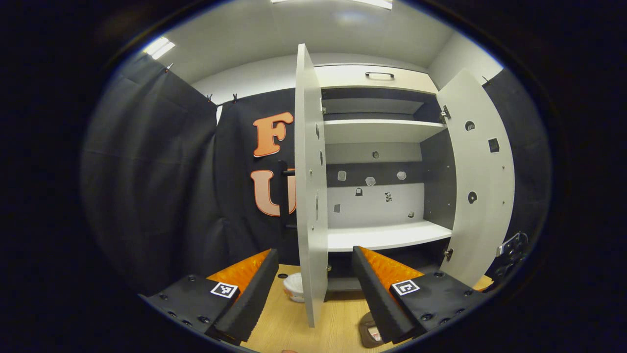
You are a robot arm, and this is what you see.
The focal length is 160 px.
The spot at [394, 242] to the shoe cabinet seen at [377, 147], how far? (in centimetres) Roughly 55.1 cm.
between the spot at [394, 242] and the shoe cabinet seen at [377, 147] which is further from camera The shoe cabinet seen at [377, 147] sits farther back.
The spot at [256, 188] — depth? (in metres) Roughly 0.927 m from the viewpoint.
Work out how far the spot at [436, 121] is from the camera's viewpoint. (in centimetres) Somewhere near 49.3 cm.
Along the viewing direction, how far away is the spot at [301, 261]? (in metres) Depth: 0.195 m.
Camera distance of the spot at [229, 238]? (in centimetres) About 85.6 cm from the camera.
